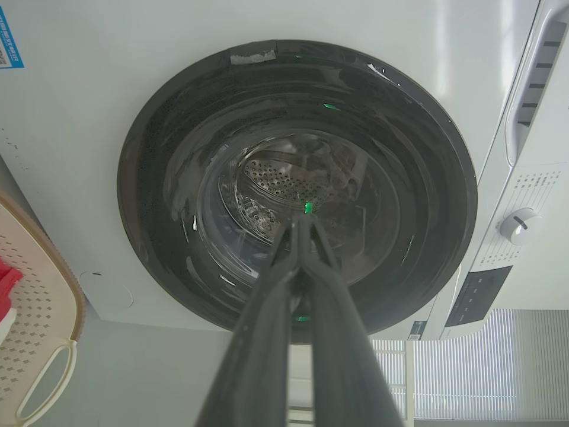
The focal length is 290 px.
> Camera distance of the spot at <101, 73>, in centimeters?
36.7
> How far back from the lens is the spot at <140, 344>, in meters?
0.887
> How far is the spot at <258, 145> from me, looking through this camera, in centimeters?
43.3
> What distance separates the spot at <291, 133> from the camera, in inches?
15.0
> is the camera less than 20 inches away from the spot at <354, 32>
Yep
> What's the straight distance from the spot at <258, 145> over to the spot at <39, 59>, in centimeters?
29.6
